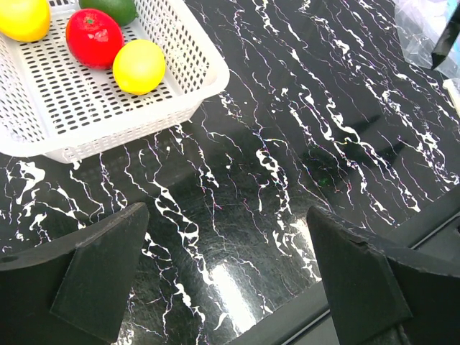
Operator: To close the horizontal gap between the green fruit @ (120, 14) and the gripper by moving only the gripper, should it be shifted left or right?
Robot: left
Operator: Which way, right or left, should you tell someone standing in front of the camera and facing it to turn so the red fruit @ (95, 39) is straight ahead?
Robot: right
